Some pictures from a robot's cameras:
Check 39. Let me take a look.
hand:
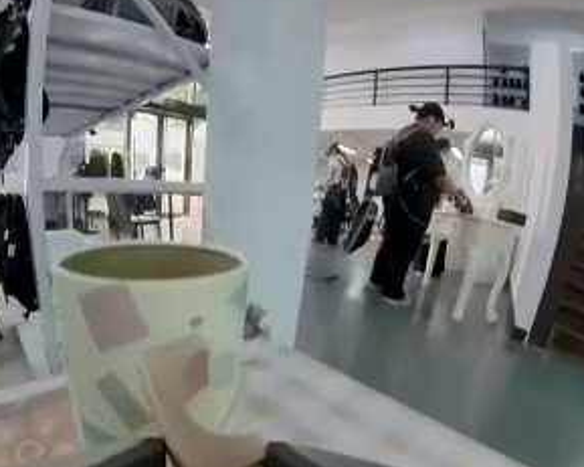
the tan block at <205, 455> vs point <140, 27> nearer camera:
The tan block at <205, 455>
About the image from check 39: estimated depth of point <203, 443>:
8.1 centimeters
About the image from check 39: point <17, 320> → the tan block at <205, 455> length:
258.8 centimeters
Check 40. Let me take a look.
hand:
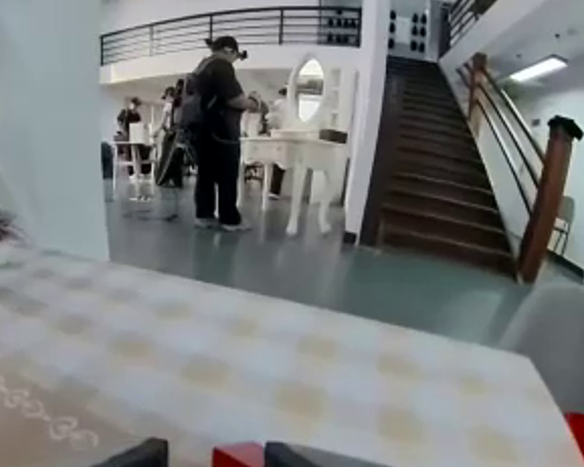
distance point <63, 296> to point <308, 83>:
321.2 centimeters
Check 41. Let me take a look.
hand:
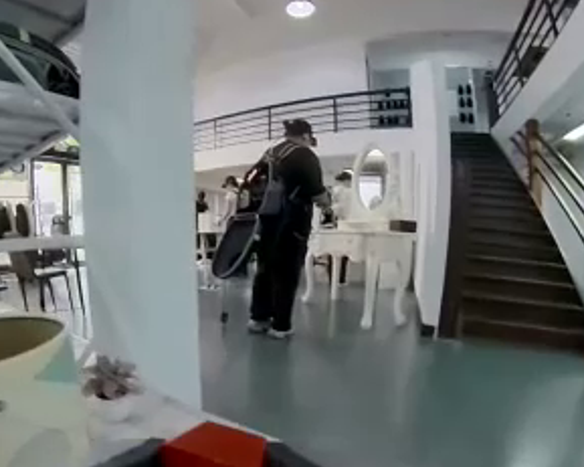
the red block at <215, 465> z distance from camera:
7.9 centimeters
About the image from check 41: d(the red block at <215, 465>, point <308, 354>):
203.0 centimeters
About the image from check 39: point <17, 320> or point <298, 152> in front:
Point <298, 152>
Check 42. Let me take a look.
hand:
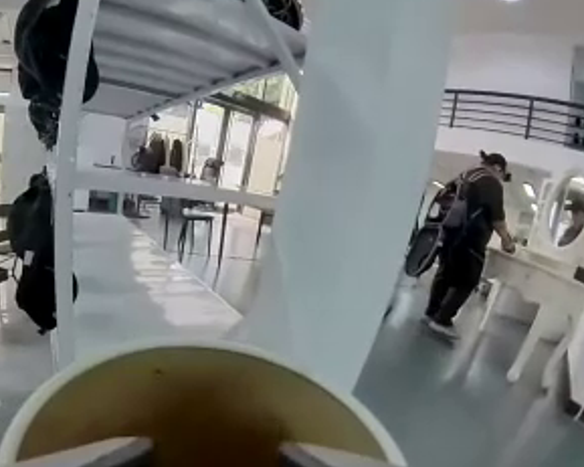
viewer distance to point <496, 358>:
224.1 centimeters
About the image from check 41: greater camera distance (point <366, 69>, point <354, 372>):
Point <366, 69>
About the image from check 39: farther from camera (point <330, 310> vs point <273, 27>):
Point <330, 310>
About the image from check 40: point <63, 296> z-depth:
27.9 centimeters
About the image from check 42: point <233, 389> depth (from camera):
18.6 centimeters
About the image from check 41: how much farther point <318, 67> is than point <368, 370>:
409.8 centimeters
